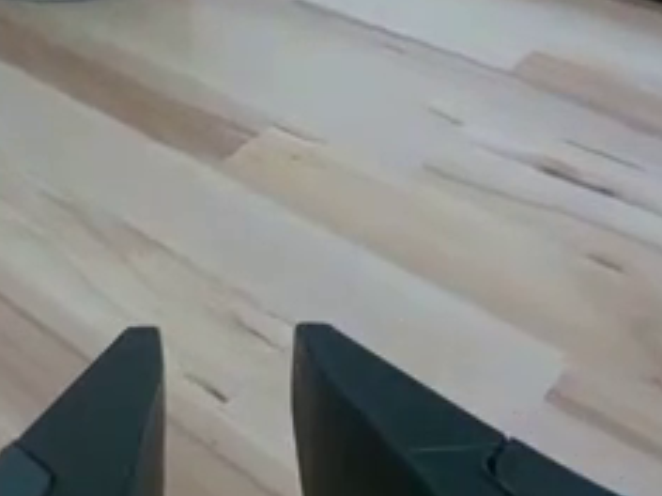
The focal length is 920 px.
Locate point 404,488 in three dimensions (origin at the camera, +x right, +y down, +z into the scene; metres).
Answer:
(0.005, 0.019, 0.077)

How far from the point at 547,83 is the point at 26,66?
0.24 m

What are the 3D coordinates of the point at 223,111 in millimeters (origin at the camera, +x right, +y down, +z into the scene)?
(-47, -59, 396)

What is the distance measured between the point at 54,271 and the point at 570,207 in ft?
0.62

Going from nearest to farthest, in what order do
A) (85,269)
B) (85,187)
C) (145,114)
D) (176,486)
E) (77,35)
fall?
(176,486)
(85,269)
(85,187)
(145,114)
(77,35)

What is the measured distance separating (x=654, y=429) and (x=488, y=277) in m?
0.07

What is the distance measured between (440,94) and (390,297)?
0.409ft

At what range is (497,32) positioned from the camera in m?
0.45

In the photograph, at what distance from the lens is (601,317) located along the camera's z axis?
31.9 centimetres

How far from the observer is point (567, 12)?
462mm

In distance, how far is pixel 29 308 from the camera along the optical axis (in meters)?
0.30

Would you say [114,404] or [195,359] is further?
[195,359]

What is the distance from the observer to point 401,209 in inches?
13.87

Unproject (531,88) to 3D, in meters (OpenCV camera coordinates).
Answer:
(0.083, -0.069, 0.415)

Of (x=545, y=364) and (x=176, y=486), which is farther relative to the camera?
(x=545, y=364)

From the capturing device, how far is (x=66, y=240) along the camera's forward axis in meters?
0.33

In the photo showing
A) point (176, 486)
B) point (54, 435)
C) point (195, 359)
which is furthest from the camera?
point (195, 359)

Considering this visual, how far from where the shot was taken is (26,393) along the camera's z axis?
280 mm

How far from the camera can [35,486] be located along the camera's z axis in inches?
2.56

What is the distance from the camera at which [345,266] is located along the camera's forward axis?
1.081 feet

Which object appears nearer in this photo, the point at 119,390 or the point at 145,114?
the point at 119,390

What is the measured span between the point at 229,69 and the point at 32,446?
364mm
